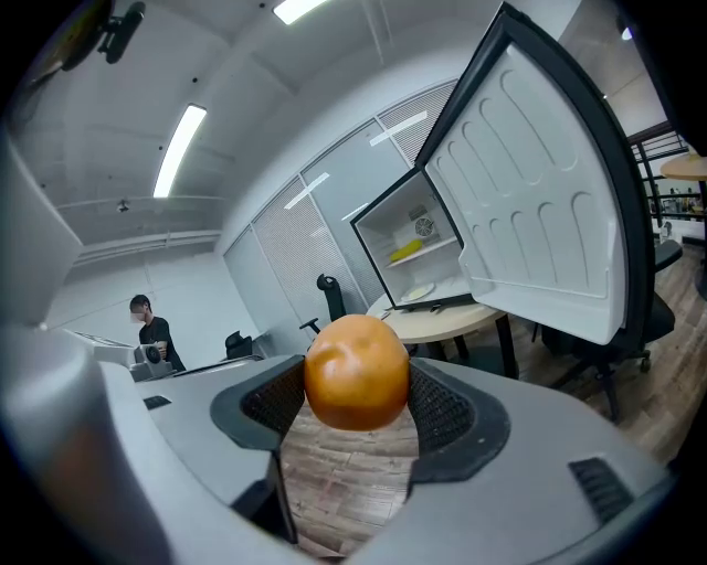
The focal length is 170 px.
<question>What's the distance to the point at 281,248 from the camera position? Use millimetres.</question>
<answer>2154 millimetres</answer>
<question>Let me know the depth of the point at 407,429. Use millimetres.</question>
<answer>795 millimetres</answer>
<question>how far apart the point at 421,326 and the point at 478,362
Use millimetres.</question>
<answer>937 millimetres</answer>
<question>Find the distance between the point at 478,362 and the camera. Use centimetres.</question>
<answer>99.7 centimetres</answer>
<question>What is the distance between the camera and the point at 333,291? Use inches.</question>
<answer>68.5 inches</answer>
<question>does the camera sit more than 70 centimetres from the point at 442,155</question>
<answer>Nope</answer>
